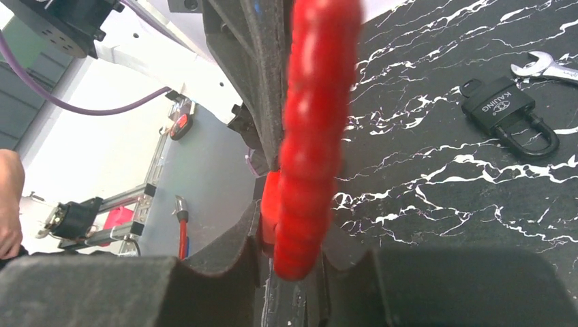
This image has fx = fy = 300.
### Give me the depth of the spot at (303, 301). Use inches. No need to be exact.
Roughly 16 inches from the viewpoint.

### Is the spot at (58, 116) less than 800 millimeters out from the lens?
No.

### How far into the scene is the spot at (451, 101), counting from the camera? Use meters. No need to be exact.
The spot at (451, 101) sits about 0.40 meters away.

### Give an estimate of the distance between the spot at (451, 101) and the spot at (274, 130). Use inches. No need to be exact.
My estimate is 15 inches.

